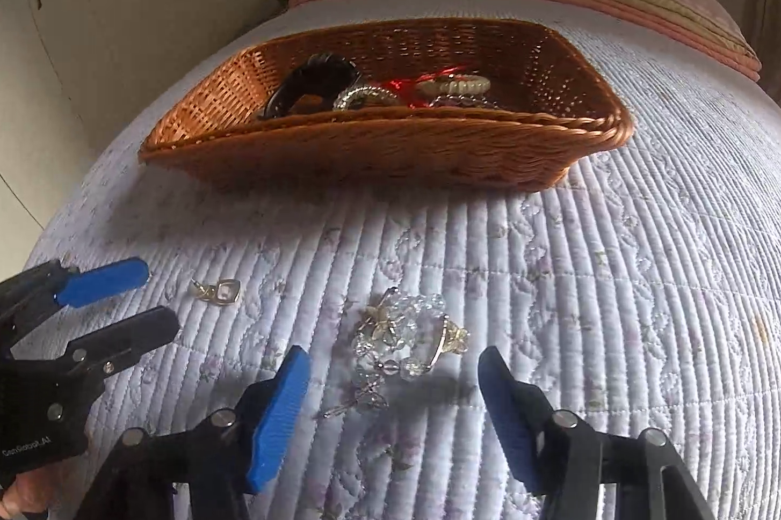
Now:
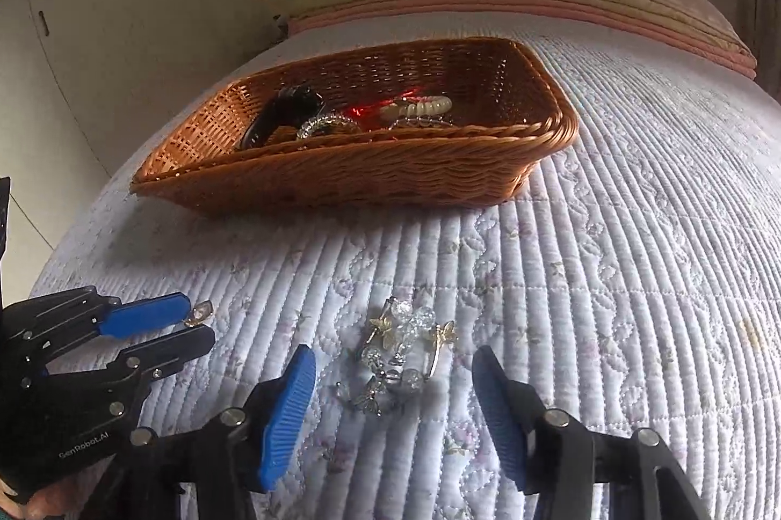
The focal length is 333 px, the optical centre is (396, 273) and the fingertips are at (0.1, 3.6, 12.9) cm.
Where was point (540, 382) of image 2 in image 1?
[592, 368]
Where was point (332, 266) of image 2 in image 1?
[376, 246]
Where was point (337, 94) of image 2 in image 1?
[362, 65]
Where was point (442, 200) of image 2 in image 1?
[493, 183]
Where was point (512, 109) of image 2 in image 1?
[551, 96]
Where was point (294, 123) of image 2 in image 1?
[320, 92]
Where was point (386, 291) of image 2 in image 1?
[437, 274]
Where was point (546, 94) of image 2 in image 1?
[596, 88]
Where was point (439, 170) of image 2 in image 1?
[500, 153]
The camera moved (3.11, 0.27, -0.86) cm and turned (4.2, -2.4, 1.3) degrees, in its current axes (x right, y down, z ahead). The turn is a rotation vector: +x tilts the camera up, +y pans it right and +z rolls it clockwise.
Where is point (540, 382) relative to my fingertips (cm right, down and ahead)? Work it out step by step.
Same point in image 1: (592, 368)
Lens distortion: too large to triangulate
Estimated depth ≈ 12.0 cm
Right of the camera ≈ 5.8 cm
Down from the camera ≈ 4.4 cm
Offset = (right, down, depth) − fingertips = (5.8, 4.4, 12.0) − (0.1, 3.6, 12.9) = (5.7, 0.8, -0.9) cm
Between the fingers? no
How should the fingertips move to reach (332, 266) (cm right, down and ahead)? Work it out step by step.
Same point in image 1: (376, 246)
Lens distortion: small
Corrected for the turn = (376, 246) rotated by (-4.2, 2.4, -1.3) degrees = (390, 271)
Parallax in x = 390 − 332 = 58 px
Pixels from centre = 390 − 396 = -6 px
Depth = (focal length × move right − pixels from centre × move ahead) ÷ parallax = (333 × 3.11 − (-6) × (-0.86)) ÷ 58 = (1035.63 − 5.16) ÷ 58 = 1030.47 ÷ 58 = 17.8 cm
Right of the camera = (x − centre x) × depth ÷ focal length = (332 − 396) × 17.8 ÷ 333 = -3.4 cm
Down from the camera = (y − centre y) × depth ÷ focal length = (266 − 273) × 17.8 ÷ 333 = -0.4 cm
Offset = (right, down, depth) − fingertips = (-3.4, -0.4, 17.8) − (0.1, 3.6, 12.9) = (-3.5, -4.0, 4.9) cm
Between the fingers? no
